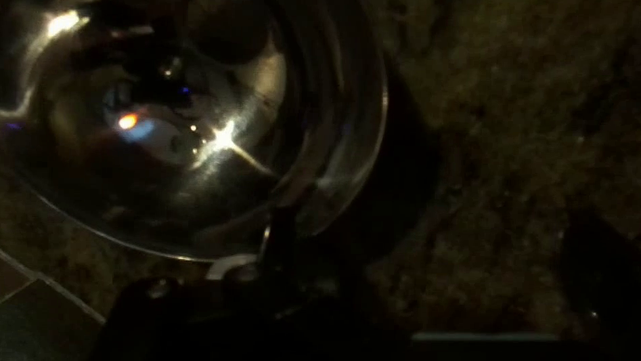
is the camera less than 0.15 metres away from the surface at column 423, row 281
no
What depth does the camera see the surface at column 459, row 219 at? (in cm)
18.6
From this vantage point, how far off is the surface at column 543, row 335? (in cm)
19.1
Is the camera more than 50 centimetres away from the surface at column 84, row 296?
no
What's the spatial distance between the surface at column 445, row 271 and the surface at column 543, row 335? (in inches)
1.8
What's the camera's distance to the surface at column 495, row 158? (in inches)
6.9
